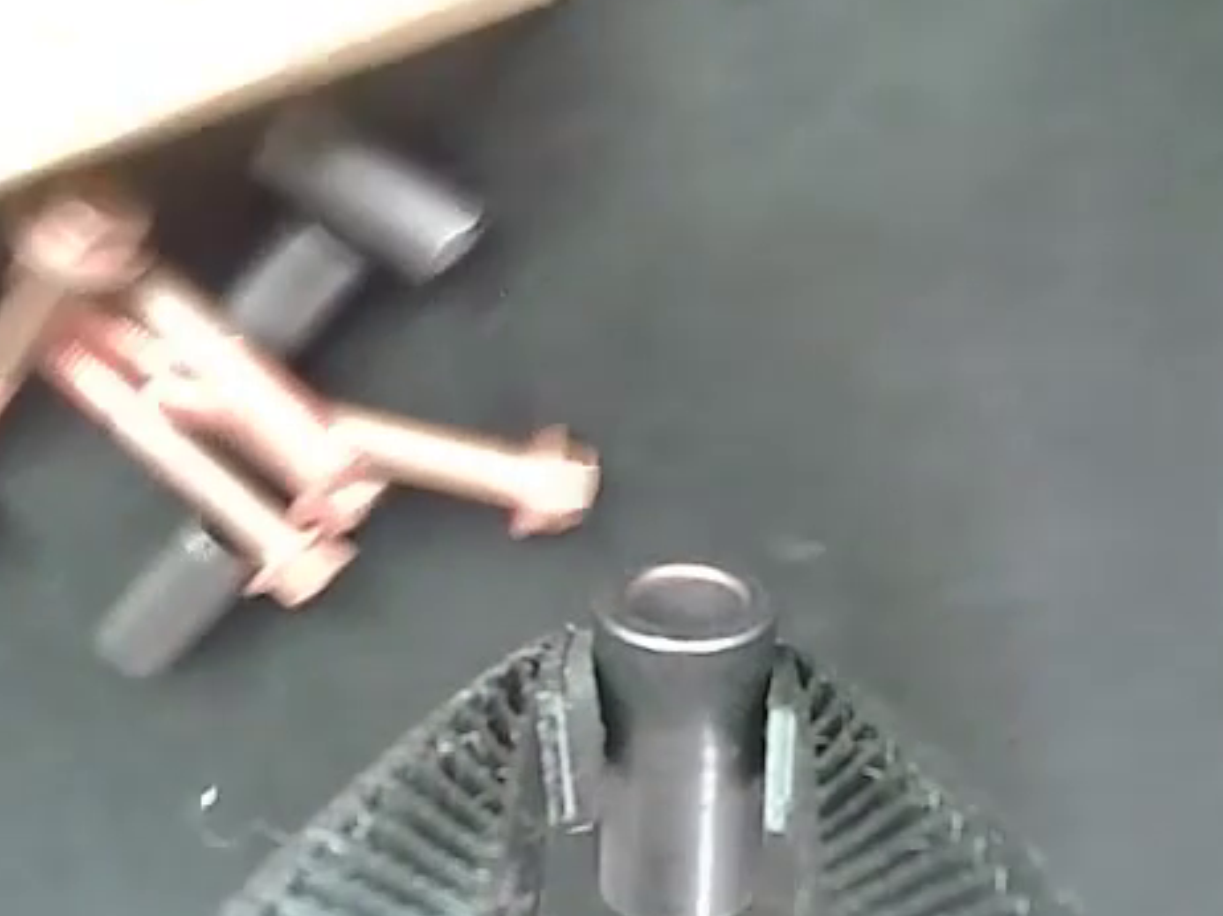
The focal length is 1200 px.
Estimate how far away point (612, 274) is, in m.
0.212
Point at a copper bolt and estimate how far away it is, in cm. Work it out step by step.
Pixel: (295, 559)
Opposite edges: (45, 375), (325, 586)
Size in the image = √((325 − 45)² + (586 − 375)²) = 351 px
True size ≈ 6.5 cm
Depth = focal length × true size ÷ size in the image = 1200 × 6.5 ÷ 351 = 22.2 cm
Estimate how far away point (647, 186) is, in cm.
20.4
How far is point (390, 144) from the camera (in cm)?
20.5
